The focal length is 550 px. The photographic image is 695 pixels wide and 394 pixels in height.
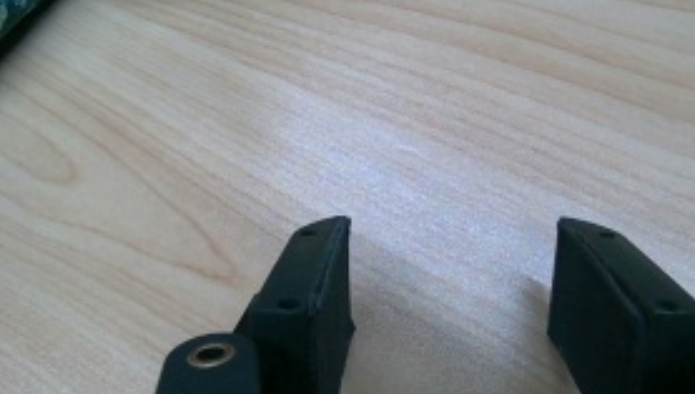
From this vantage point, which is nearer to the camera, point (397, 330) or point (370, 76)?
point (397, 330)

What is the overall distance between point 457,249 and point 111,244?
0.076 metres

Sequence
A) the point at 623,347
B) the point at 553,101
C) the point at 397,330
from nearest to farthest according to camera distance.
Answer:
the point at 623,347 < the point at 397,330 < the point at 553,101

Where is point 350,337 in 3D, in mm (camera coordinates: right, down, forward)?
(1, 27, 105)

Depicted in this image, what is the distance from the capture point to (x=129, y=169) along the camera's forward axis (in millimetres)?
134

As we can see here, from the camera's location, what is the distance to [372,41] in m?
0.145

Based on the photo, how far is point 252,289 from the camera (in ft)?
0.380

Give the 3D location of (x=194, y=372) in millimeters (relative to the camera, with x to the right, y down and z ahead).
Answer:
(-17, 20, 63)

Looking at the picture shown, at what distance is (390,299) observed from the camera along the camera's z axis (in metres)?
0.111

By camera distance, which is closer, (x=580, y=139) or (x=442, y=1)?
(x=580, y=139)

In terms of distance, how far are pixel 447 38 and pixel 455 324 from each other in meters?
0.076

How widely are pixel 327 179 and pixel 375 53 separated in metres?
0.039

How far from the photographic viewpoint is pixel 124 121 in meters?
0.142

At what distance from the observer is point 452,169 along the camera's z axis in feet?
0.408

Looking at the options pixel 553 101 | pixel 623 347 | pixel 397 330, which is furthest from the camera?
pixel 553 101

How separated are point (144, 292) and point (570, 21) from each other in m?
0.124

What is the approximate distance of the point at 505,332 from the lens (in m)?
0.105

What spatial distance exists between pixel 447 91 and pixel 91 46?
0.315 ft

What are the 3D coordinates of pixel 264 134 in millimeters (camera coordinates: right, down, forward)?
(-19, -15, 135)

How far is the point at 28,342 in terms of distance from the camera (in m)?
0.117

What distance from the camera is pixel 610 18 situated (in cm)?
14.1

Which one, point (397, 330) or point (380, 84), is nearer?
point (397, 330)
